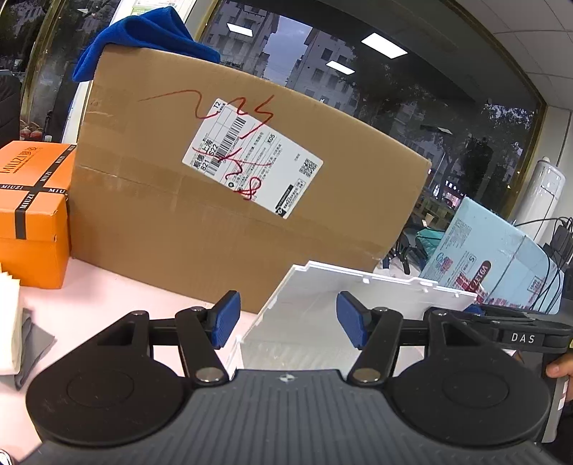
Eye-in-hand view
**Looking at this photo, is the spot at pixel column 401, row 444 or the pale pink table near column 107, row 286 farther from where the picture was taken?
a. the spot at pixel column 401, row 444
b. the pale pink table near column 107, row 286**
b.

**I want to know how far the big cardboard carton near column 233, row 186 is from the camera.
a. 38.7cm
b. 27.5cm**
b.

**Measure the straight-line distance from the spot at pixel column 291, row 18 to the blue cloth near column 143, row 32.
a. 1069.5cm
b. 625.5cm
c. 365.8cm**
c.

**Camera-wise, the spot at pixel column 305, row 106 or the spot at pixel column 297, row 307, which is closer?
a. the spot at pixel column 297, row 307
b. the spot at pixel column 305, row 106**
a.

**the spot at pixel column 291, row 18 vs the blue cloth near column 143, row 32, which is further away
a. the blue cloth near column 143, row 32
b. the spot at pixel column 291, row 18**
b.

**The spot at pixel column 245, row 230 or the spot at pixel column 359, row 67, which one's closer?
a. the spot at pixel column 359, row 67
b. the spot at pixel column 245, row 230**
b.

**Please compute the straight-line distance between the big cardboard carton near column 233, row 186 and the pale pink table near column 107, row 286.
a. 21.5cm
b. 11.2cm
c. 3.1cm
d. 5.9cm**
a.

